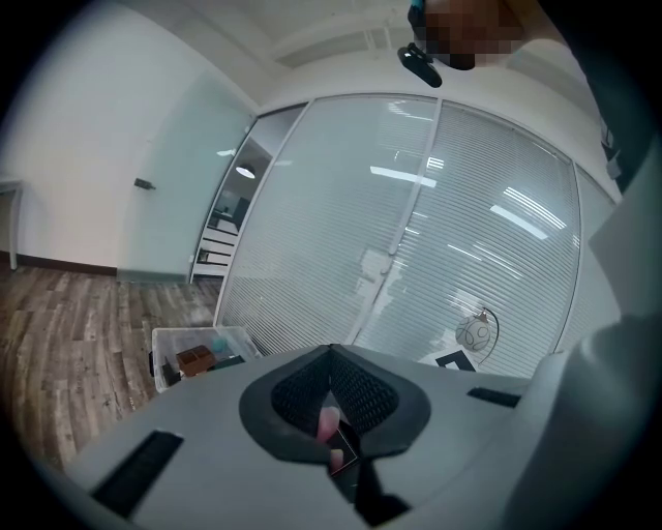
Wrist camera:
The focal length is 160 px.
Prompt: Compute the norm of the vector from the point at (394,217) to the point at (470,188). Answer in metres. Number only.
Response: 0.432

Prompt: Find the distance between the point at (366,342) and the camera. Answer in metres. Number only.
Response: 0.728

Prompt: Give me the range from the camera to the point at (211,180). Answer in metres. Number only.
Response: 1.425

